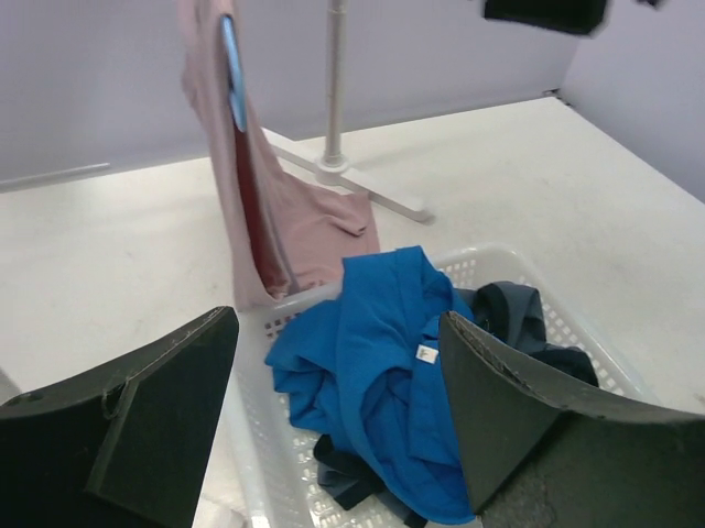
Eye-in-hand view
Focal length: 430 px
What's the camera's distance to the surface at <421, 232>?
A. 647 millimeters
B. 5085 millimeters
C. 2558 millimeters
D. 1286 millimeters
A
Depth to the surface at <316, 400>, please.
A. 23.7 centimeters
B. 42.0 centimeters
B
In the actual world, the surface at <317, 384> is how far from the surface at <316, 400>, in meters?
0.017 meters
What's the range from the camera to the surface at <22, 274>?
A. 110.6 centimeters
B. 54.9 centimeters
B
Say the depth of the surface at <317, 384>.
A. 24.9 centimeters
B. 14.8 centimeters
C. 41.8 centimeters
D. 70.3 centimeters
C
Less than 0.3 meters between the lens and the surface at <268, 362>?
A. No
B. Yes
A
